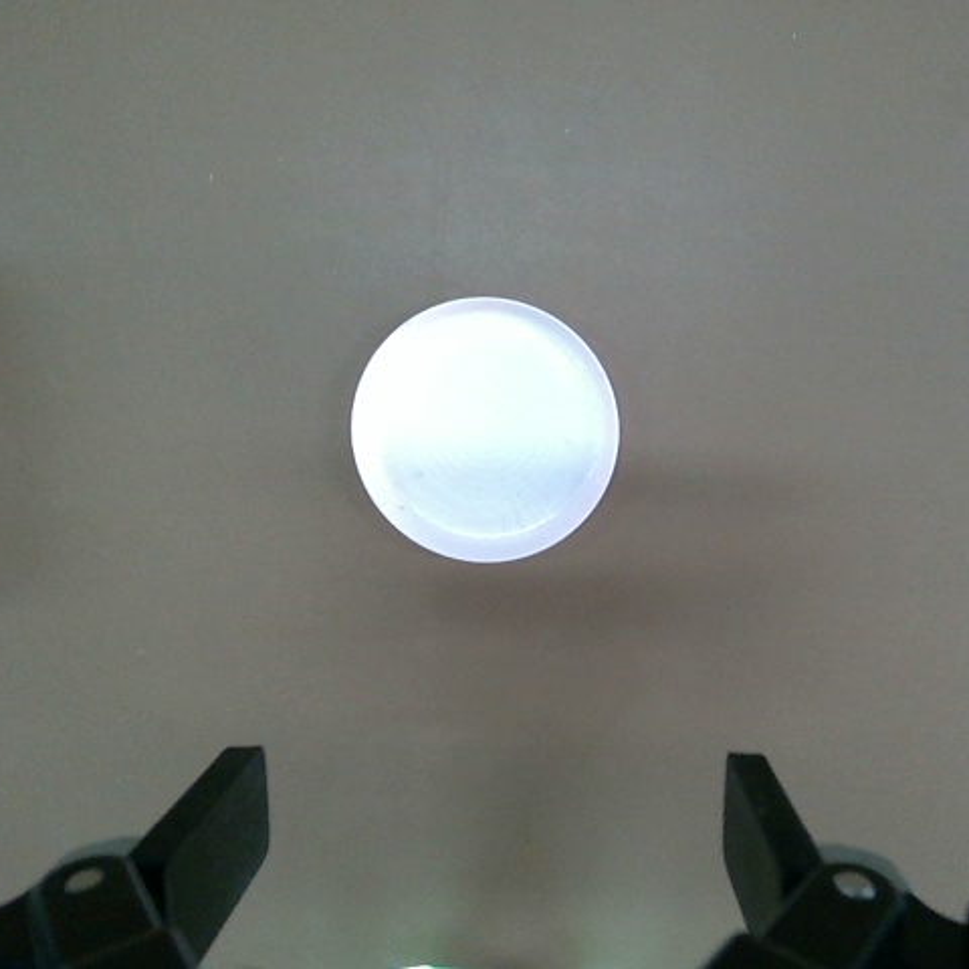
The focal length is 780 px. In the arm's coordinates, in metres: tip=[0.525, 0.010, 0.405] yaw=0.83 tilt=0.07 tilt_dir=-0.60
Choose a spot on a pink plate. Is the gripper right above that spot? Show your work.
Pink plate: at (483, 426)
Spot straight below the gripper: (527, 470)
Offset right in the picture ≈ -0.031 m
Offset up in the picture ≈ 0.031 m
Picture right, in the arm's axes = (cos(yaw), sin(yaw)) = (cos(0.83), sin(0.83)) = (0.675, 0.738)
Picture up, in the arm's axes = (-sin(yaw), cos(yaw)) = (-0.738, 0.675)
Move = offset right · picture right + offset up · picture up = -0.031 · (0.675, 0.738) + 0.031 · (-0.738, 0.675) = (-0.044, -0.002) m
Goal = tip + move = (0.525, 0.010) + (-0.044, -0.002) = (0.481, 0.008) m
Distance to move = √((-0.044)² + (-0.002)²) = 0.044 m
Lined up (within 0.02 m)? 0.044 ≥ 0.02, so no
